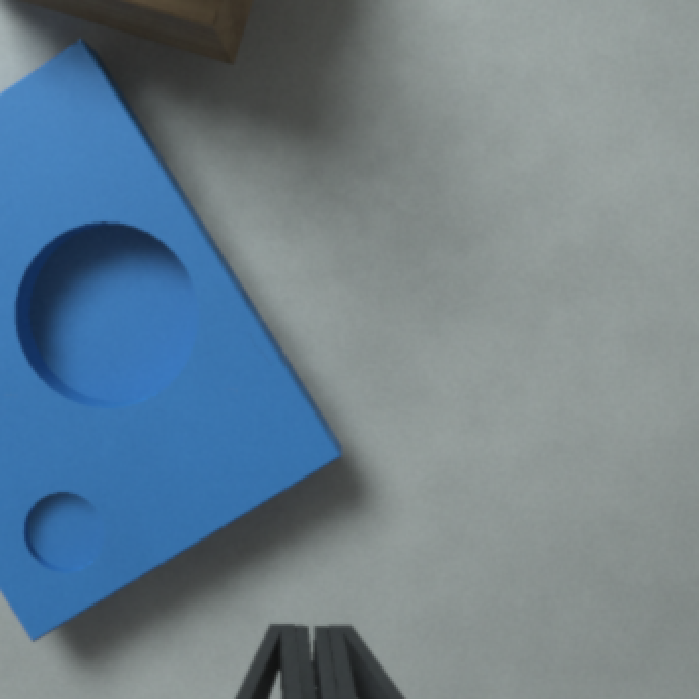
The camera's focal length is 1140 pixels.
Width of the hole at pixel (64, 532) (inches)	0.7
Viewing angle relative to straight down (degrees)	4
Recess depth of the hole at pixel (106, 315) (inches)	0.5
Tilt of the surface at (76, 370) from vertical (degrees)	90
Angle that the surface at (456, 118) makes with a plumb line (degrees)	90
